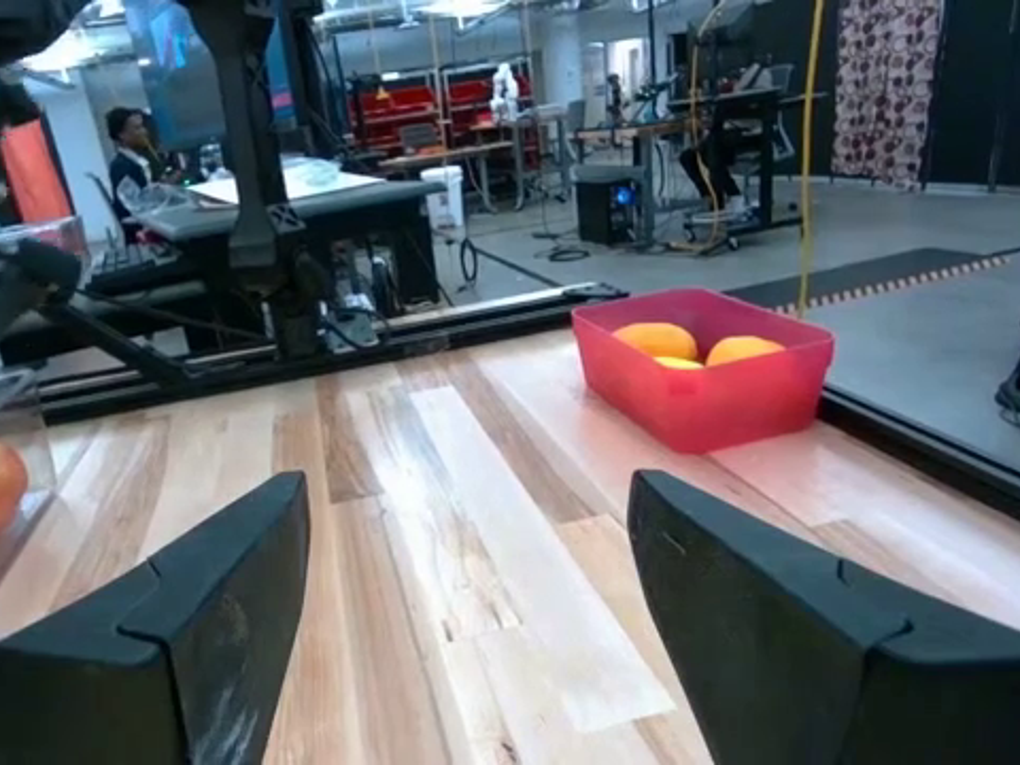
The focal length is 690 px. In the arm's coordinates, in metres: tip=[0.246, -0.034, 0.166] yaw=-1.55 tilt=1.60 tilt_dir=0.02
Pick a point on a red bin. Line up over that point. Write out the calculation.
Red bin: at (706, 394)
Spot straight below the gripper: below the image
Offset right in the image ~ 0.172 m
Offset up in the image ~ 0.339 m
Image right, in the arm's axes = (cos(yaw), sin(yaw)) = (cos(-1.55), sin(-1.55)) = (0.021, -1.000)
Image up, in the arm's axes = (-sin(yaw), cos(yaw)) = (1.000, 0.021)
Move = offset right * image right + offset up * image up = 0.172 * (0.021, -1.000) + 0.339 * (1.000, 0.021) = (0.343, -0.165) m
Target = tip + move = (0.246, -0.034) + (0.343, -0.165) = (0.589, -0.199) m
Distance to move = sqrt(0.343**2 + (-0.165)**2) = 0.381 m
Lined up before the move (within 0.02 m)? 0.381 >= 0.02, so no
